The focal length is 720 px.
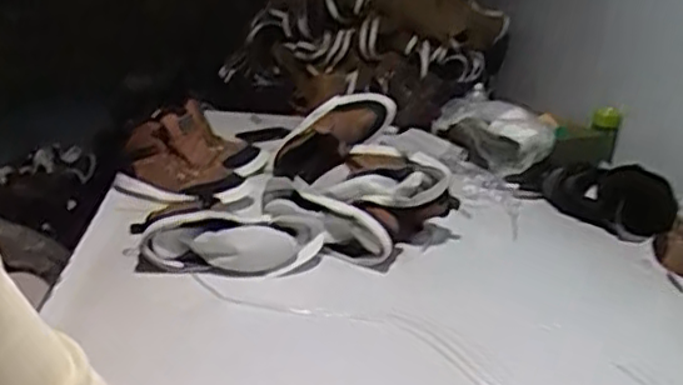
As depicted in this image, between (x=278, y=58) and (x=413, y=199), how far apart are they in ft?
5.651

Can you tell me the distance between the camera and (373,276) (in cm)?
130.8

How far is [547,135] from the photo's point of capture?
1774 millimetres

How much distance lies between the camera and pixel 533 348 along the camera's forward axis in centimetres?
116.5

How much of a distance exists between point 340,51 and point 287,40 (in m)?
0.334

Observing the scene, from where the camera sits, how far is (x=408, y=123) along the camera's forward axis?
2198 millimetres

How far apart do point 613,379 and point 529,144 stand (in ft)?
2.643

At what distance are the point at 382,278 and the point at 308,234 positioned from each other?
0.510 feet

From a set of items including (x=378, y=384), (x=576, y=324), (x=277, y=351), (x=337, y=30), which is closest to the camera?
(x=378, y=384)

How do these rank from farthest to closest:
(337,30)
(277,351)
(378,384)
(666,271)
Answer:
(337,30) > (666,271) > (277,351) > (378,384)

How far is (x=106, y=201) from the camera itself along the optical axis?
1.479m

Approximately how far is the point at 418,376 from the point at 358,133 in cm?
79.8

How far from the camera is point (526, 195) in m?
1.781

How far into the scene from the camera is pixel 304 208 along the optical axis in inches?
52.13

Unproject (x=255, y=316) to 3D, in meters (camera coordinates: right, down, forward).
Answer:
(-0.133, 0.194, 1.127)

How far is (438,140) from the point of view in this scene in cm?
204.9

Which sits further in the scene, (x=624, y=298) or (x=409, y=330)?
(x=624, y=298)

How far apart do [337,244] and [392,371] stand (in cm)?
34.7

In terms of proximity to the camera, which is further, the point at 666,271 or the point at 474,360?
the point at 666,271

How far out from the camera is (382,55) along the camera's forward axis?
2.499 meters

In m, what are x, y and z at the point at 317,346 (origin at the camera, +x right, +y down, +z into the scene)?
(-0.036, 0.230, 1.079)

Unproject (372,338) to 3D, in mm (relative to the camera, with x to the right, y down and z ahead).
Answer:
(47, 222, 1104)

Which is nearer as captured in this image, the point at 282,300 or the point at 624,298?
the point at 282,300
